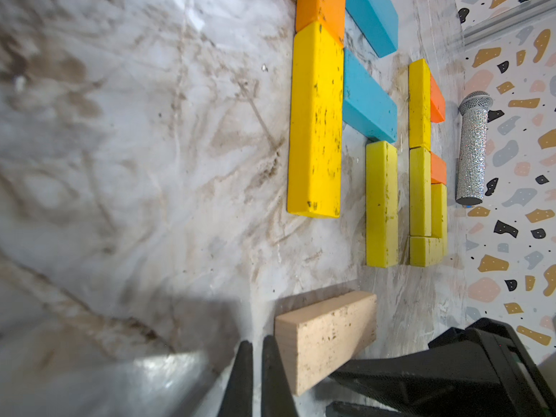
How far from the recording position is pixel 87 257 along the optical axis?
60 millimetres

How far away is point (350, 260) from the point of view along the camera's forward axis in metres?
0.177

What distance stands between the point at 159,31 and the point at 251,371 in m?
0.109

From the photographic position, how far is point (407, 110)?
0.961 ft

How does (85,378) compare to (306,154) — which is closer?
(85,378)

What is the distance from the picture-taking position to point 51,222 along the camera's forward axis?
0.178ft

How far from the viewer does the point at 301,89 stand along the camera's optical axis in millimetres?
126

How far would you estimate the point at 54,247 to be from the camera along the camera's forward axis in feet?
0.178

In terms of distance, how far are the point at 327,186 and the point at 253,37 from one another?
2.89 inches

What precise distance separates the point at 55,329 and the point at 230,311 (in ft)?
0.186

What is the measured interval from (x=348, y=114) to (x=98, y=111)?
0.142 metres

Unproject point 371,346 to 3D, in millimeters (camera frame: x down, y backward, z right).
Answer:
(103, -201, 73)

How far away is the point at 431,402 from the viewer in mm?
153

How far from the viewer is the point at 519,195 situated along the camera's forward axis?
64.3 centimetres

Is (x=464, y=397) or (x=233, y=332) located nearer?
(x=233, y=332)

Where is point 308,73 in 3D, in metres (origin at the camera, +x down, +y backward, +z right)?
(-0.062, -0.125, 0.014)

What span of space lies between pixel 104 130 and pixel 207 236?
0.046 meters

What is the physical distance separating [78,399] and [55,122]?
0.068 metres

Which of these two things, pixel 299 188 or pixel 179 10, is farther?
pixel 299 188

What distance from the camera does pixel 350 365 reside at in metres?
0.140

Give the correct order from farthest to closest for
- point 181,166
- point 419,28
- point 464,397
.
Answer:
point 419,28, point 464,397, point 181,166

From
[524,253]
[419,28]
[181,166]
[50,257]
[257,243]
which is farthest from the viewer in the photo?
[524,253]

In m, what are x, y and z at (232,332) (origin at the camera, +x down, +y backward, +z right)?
(0.048, -0.096, -0.019)
